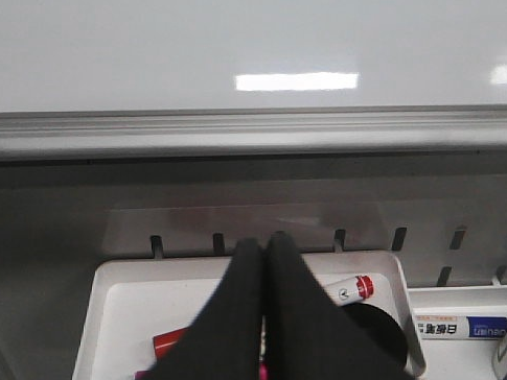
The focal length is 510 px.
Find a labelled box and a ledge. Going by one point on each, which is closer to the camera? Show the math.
Labelled box: pixel (462, 328), depth ≈ 37.1 cm
Ledge: pixel (262, 132), depth ≈ 23.2 cm
Compare the depths: 23.2 < 37.1
Closer to the camera: ledge
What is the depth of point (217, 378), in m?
0.064
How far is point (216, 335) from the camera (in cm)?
7.5
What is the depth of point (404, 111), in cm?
23.5
